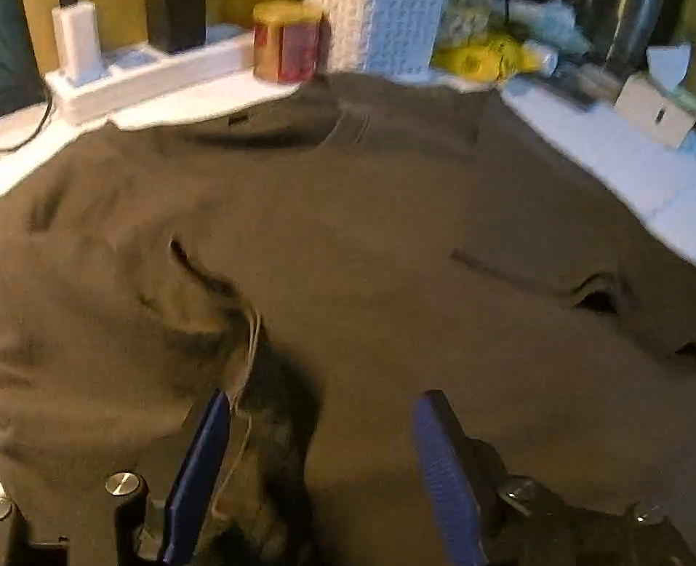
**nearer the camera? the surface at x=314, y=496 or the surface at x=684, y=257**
surface at x=314, y=496

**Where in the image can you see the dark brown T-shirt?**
x=398, y=257

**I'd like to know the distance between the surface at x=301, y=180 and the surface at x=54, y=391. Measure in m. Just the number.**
0.170

